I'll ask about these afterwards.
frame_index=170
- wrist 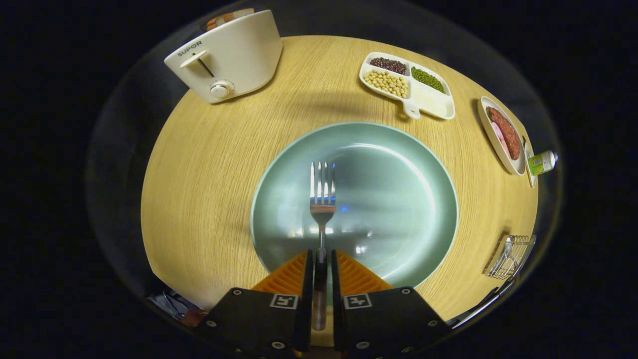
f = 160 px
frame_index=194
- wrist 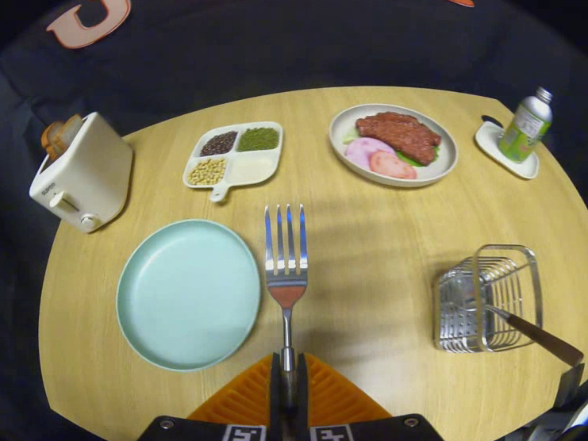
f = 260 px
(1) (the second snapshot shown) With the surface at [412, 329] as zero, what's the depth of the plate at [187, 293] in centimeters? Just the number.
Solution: 5.8
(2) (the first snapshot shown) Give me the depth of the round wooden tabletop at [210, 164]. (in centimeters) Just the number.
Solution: 19.1
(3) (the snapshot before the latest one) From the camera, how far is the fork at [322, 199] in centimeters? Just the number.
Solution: 16.2
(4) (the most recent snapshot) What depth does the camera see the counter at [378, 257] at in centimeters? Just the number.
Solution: 29.5
